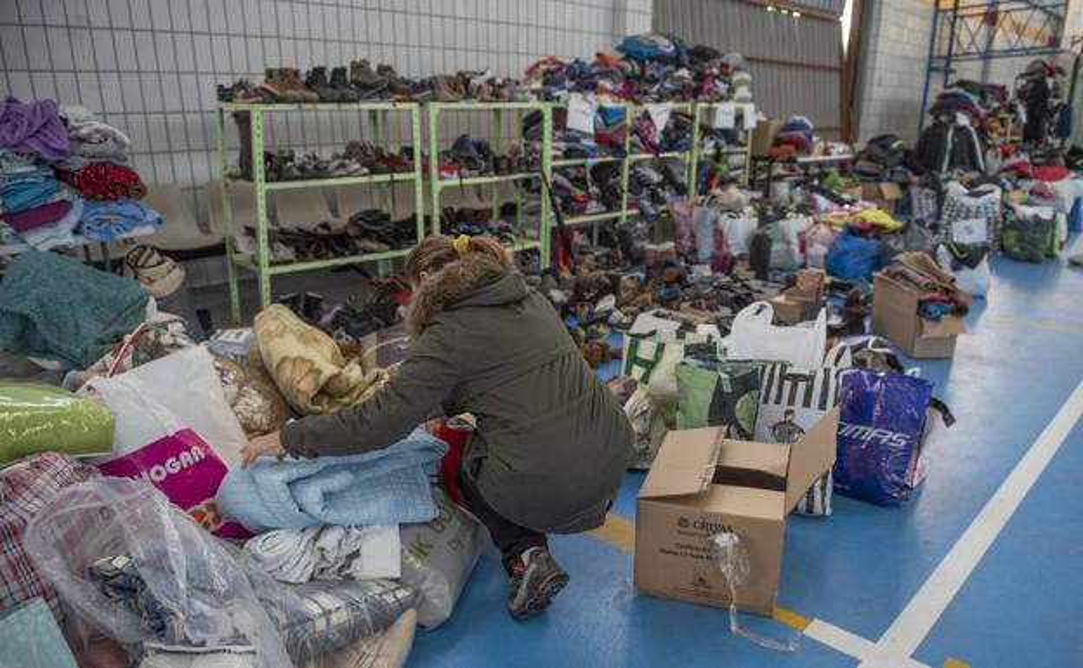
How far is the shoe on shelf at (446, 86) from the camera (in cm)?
499.6
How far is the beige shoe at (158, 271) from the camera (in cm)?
390.0
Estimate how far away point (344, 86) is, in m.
4.520
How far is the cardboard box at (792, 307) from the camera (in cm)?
454.7
